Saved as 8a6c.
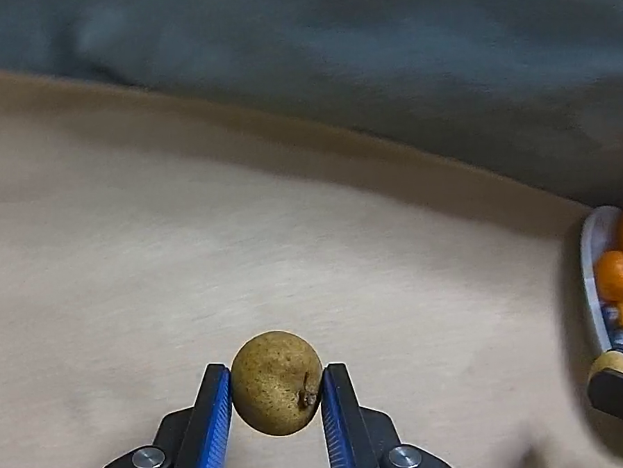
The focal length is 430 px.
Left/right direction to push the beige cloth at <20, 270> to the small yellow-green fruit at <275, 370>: right.
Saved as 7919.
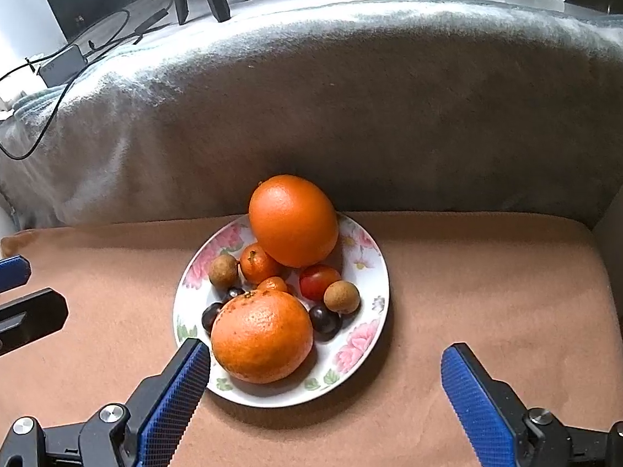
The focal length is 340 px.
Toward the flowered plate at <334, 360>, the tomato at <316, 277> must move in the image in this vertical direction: down.
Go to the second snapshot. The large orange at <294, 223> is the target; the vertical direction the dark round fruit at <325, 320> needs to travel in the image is up.
